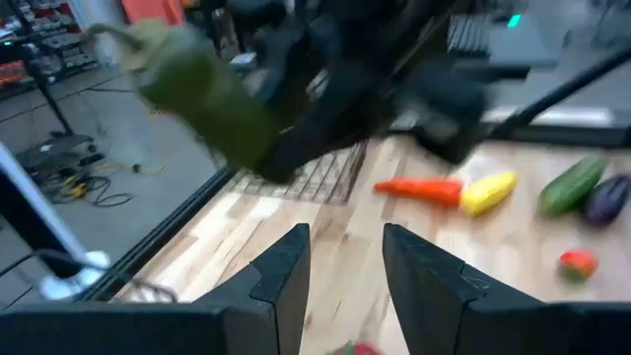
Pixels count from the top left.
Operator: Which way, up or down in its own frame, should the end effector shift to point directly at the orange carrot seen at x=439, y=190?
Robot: down
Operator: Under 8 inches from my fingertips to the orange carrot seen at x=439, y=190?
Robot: no
